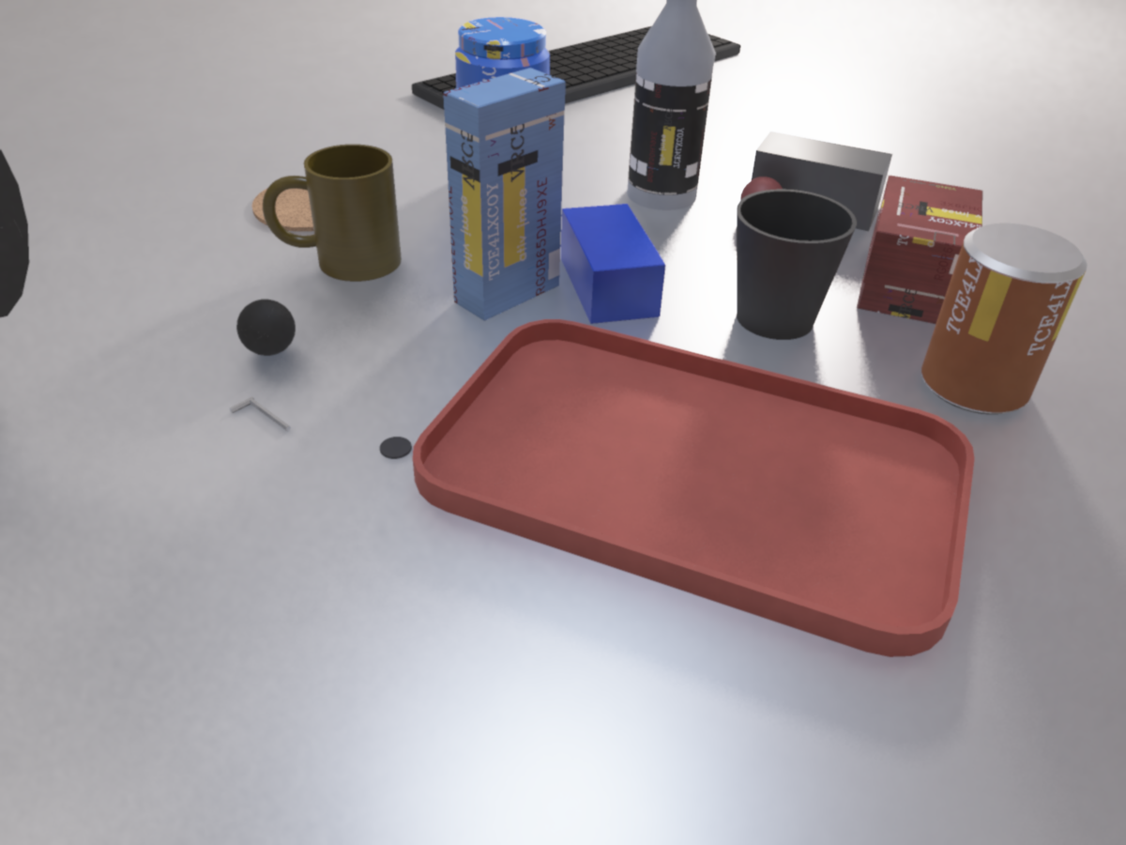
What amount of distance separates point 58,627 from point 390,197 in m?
0.40

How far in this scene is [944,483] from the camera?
571 mm

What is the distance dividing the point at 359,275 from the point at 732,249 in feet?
1.05

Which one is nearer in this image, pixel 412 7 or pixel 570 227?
pixel 570 227

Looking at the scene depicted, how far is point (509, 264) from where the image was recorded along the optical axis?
69.3 cm

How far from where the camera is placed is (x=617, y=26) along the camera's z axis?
131.6cm

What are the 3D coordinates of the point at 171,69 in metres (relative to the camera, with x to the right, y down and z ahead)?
(-0.475, -0.427, 1.121)

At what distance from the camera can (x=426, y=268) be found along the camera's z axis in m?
0.77

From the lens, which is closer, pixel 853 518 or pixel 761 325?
pixel 853 518

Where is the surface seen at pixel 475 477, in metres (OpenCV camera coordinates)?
(-0.053, 0.033, 0.562)

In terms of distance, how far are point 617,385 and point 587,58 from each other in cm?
66.2

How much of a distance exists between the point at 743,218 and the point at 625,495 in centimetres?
25.5

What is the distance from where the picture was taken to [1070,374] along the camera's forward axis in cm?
67.2

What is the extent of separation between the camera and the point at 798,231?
2.324 ft

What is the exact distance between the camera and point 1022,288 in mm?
568

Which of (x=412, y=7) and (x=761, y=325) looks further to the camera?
(x=412, y=7)

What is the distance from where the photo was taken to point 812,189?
2.757 feet
